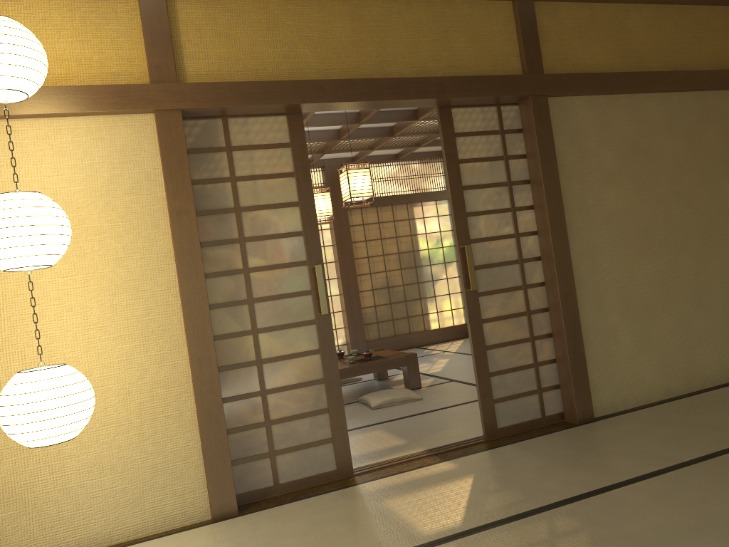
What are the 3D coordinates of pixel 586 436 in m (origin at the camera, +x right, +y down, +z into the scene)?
(1.37, 1.01, 3.90)

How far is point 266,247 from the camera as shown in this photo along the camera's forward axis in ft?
12.3

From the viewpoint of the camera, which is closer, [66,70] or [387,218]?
[66,70]

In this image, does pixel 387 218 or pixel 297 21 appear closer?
pixel 297 21

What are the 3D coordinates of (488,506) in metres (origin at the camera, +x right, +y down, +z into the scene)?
(0.59, 1.12, 3.02)

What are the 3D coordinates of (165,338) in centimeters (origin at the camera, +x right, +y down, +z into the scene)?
(-107, 35, 340)

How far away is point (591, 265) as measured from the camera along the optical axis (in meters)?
4.40

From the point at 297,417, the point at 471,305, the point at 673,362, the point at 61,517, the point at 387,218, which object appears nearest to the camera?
the point at 61,517

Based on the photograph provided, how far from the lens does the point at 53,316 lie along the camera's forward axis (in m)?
3.22

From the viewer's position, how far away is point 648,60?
4.69 meters

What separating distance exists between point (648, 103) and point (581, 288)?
152 centimetres

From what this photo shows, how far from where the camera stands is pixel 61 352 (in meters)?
3.22

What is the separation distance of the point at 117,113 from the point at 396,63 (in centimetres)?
170

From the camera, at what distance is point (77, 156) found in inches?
130

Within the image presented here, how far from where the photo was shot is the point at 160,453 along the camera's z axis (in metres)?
3.36

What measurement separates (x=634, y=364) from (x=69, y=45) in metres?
4.10

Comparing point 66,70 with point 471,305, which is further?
point 471,305

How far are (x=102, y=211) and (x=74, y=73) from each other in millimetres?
739

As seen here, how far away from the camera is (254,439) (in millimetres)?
3661

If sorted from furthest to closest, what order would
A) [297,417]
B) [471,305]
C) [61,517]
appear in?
[471,305] → [297,417] → [61,517]

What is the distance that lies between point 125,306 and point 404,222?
22.3ft

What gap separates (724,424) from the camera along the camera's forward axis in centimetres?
376

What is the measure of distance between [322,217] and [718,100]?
12.4ft
